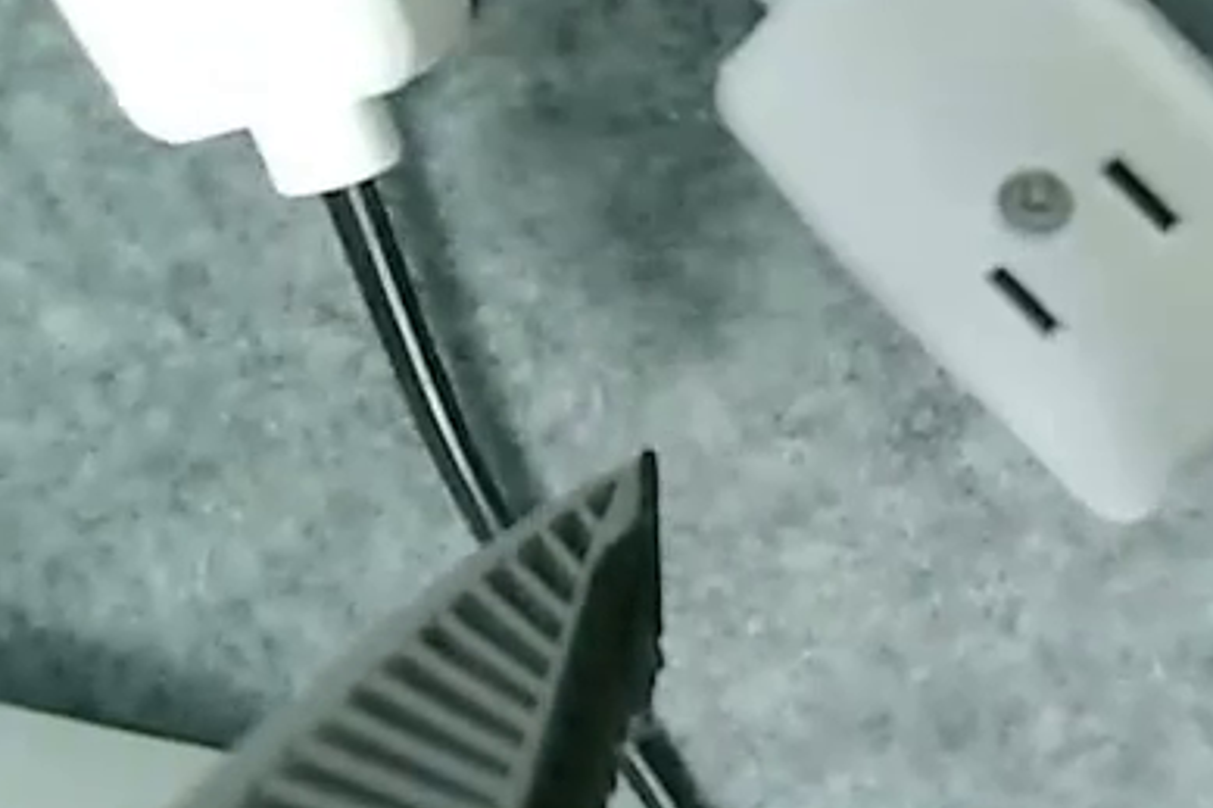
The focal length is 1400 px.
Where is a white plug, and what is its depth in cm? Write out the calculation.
Location: (1008, 145)
Opposite edges: (879, 298), (1162, 16)
Apparent span = sqrt((1162 - 879)^2 + (298 - 16)^2) = 400 px
Actual span: about 3.2 cm
Distance from the camera = focal length * actual span / apparent span = 1400 * 3.2 / 400 = 11.2 cm
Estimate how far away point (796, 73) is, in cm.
11.3
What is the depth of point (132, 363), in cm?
15.4
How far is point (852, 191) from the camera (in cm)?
11.5
